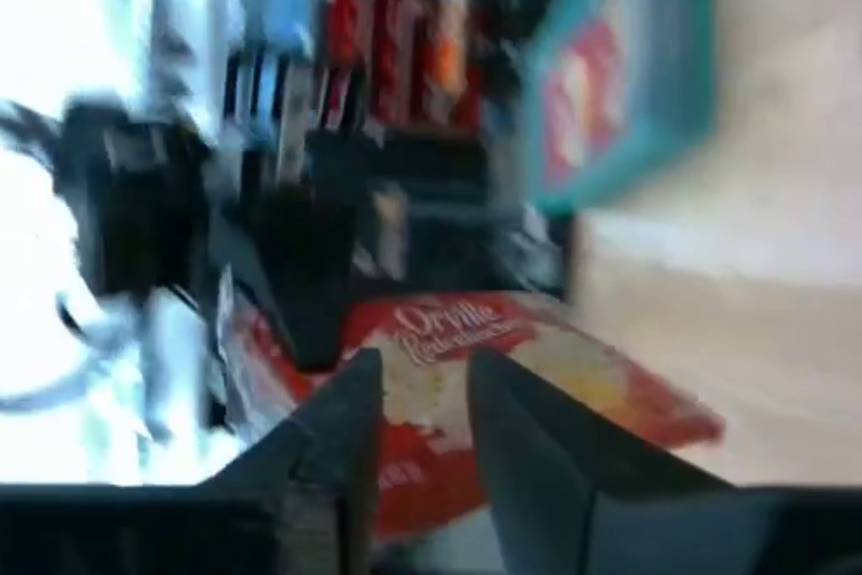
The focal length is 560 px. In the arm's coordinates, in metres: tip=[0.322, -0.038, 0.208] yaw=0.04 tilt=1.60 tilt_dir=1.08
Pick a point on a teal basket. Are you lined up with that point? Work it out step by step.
Teal basket: pixel (617, 112)
Spot straight below the gripper: right of the picture
Offset right in the picture: about 0.200 m (measured in the arm's xy plane; from this camera angle, the point appears left of the landing spot)
Offset up in the picture: about 0.282 m
Picture right, in the arm's axes = (cos(yaw), sin(yaw)) = (cos(0.04), sin(0.04)) = (0.999, 0.040)
Picture up, in the arm's axes = (-sin(yaw), cos(yaw)) = (-0.040, 0.999)
Move = offset right * picture right + offset up * picture up = 0.200 * (0.999, 0.040) + 0.282 * (-0.040, 0.999) = (0.189, 0.290) m
Target = tip + move = (0.322, -0.038) + (0.189, 0.290) = (0.511, 0.252) m
Distance to move = sqrt(0.189^2 + 0.290^2) = 0.346 m
Lined up (within 0.02 m)? 0.346 >= 0.02, so no
